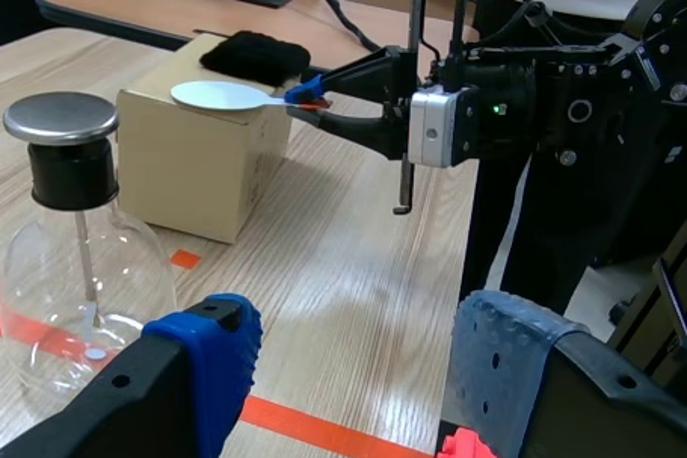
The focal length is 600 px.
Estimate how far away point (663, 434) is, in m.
0.082
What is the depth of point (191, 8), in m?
0.905
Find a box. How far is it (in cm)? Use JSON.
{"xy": [195, 170], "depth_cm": 43.5}
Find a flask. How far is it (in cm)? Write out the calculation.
Position in the image: (85, 277)
Endpoints: (7, 256), (151, 231)
Apparent span = √((151 − 7)² + (256 − 231)²) = 146 px
Real span ≈ 7.4 cm
Distance from the camera = focal length × real span / apparent span = 600 × 7.4 / 146 = 30.4 cm
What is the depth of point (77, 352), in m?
0.315
